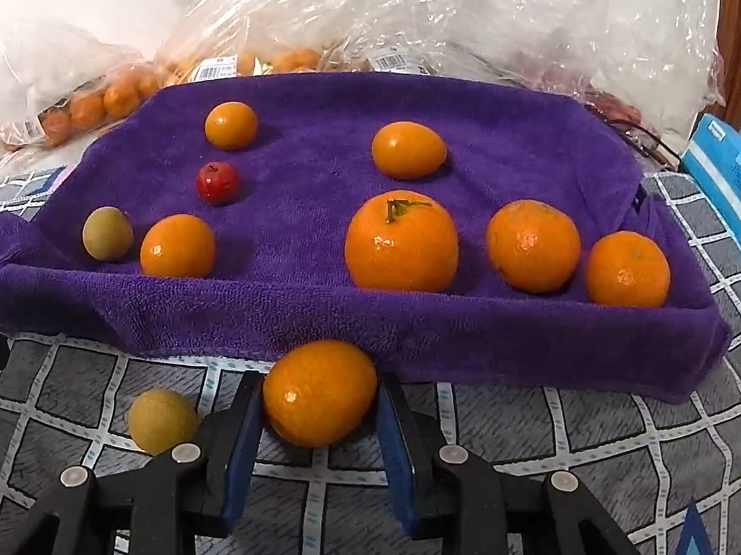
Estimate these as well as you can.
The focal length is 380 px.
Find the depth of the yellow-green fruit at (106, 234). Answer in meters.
I'd say 0.162 meters.
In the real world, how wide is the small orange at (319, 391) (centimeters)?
Just about 3.5 centimeters.
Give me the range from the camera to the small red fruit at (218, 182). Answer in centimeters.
It's about 18.7 centimeters away.
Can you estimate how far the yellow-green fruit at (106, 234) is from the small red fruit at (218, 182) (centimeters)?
About 6.4 centimeters, straight-line.
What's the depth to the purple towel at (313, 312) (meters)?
Roughly 0.112 meters.
